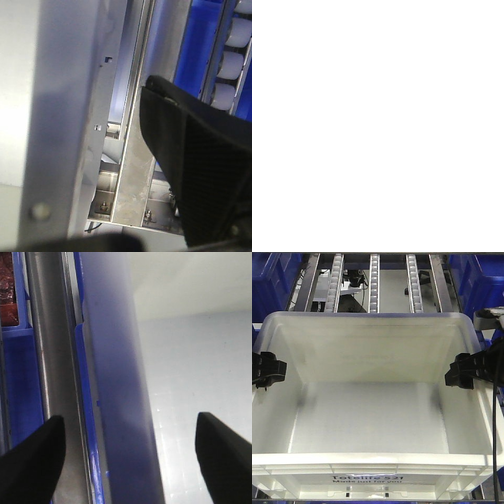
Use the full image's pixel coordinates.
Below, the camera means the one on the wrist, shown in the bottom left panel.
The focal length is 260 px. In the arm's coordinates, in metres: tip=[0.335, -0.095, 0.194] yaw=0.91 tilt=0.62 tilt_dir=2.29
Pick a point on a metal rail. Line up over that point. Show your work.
Metal rail: at (49, 357)
Going straight down, the gripper lands at: (132, 431)
Error right in the image ≈ -0.064 m
Error up in the image ≈ 0.073 m
Image right, in the arm's axes = (cos(yaw), sin(yaw)) = (cos(0.91), sin(0.91)) = (0.614, 0.790)
Image up, in the arm's axes = (-sin(yaw), cos(yaw)) = (-0.790, 0.614)
Move = error right * image right + error up * image up = -0.064 * (0.614, 0.790) + 0.073 * (-0.790, 0.614) = (-0.097, -0.006) m
Target = tip + move = (0.335, -0.095) + (-0.097, -0.006) = (0.238, -0.101) m
Distance to move = sqrt((-0.097)^2 + (-0.006)^2) = 0.097 m
Lined up to begin with (within 0.02 m)? 0.097 >= 0.02, so no
